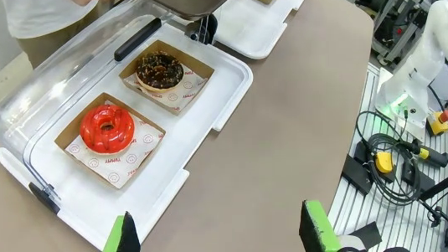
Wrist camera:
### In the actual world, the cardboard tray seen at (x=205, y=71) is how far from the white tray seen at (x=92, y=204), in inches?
roughly 13.2 inches

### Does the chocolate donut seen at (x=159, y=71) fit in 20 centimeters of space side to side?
yes

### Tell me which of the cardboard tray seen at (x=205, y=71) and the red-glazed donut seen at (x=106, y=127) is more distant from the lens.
The cardboard tray is deeper.

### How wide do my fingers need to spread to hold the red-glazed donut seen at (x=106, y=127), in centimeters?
roughly 9.0 centimeters

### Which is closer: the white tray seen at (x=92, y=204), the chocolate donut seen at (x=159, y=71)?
The white tray, it seems.

